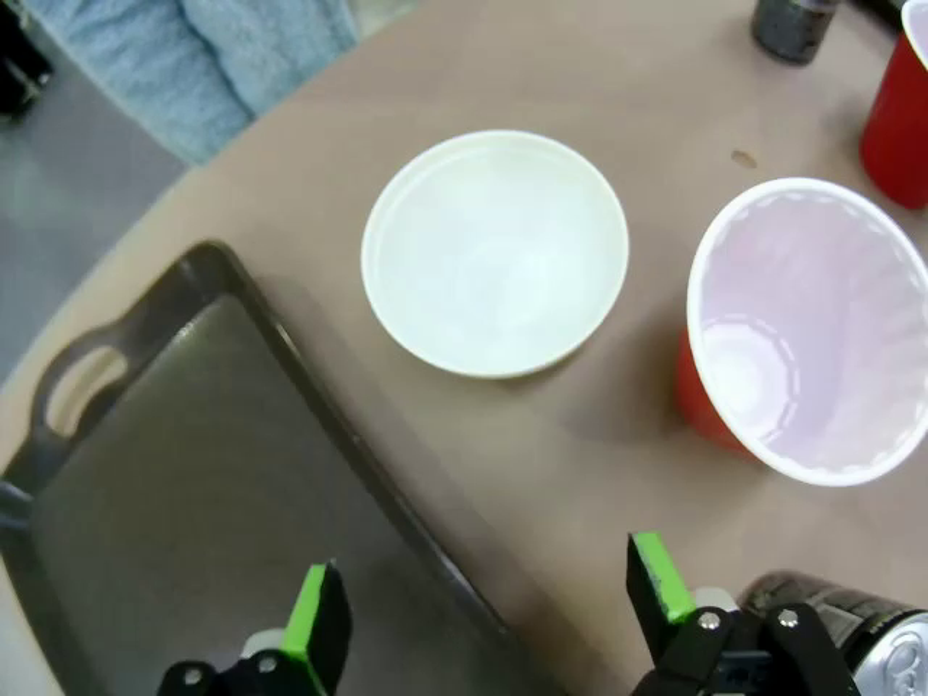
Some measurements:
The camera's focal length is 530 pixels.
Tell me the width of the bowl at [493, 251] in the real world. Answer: 11.8 centimetres
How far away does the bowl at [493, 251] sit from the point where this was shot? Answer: 25.2 centimetres
